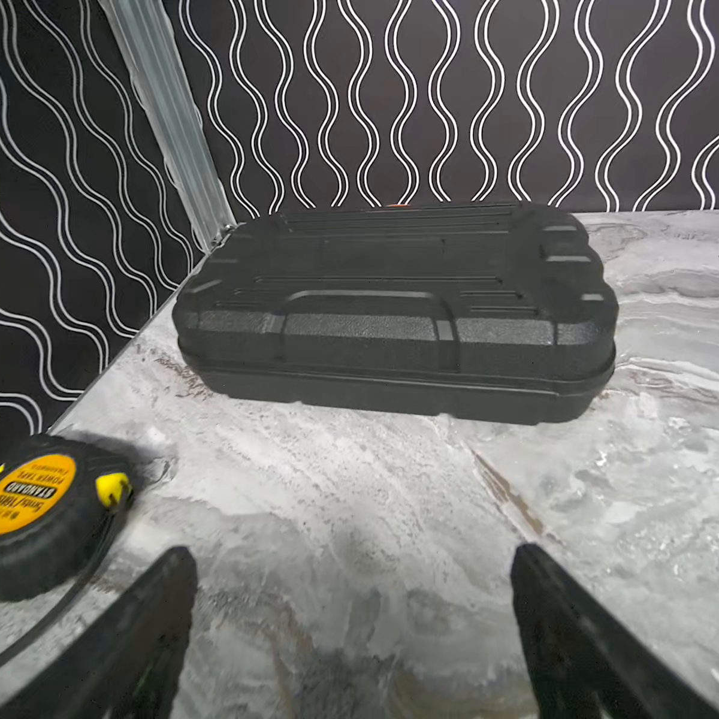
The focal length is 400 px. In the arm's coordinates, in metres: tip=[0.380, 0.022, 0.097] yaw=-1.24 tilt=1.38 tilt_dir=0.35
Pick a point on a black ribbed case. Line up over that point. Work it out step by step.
Black ribbed case: at (393, 318)
Where the gripper would land: (383, 684)
Offset right in the image ≈ 0.017 m
Offset up in the image ≈ 0.121 m
Image right, in the arm's axes = (cos(yaw), sin(yaw)) = (cos(-1.24), sin(-1.24)) = (0.325, -0.946)
Image up, in the arm's axes = (-sin(yaw), cos(yaw)) = (0.946, 0.325)
Move = offset right × image right + offset up × image up = 0.017 × (0.325, -0.946) + 0.121 × (0.946, 0.325) = (0.120, 0.023) m
Goal = tip + move = (0.380, 0.022) + (0.120, 0.023) = (0.500, 0.045) m
Length of the move = √(0.120² + 0.023²) = 0.122 m
Lined up to begin with (within 0.02 m)? 0.122 ≥ 0.02, so no
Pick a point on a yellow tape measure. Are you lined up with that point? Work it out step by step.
Yellow tape measure: at (36, 504)
Where the gripper would land: (383, 684)
Offset right in the image ≈ -0.156 m
Offset up in the image ≈ 0.061 m
Image right, in the arm's axes = (cos(yaw), sin(yaw)) = (cos(-1.24), sin(-1.24)) = (0.325, -0.946)
Image up, in the arm's axes = (-sin(yaw), cos(yaw)) = (0.946, 0.325)
Move = offset right × image right + offset up × image up = -0.156 × (0.325, -0.946) + 0.061 × (0.946, 0.325) = (0.007, 0.167) m
Goal = tip + move = (0.380, 0.022) + (0.007, 0.167) = (0.387, 0.189) m
Length of the move = √(0.007² + 0.167²) = 0.167 m
Lined up (within 0.02 m)? 0.167 ≥ 0.02, so no
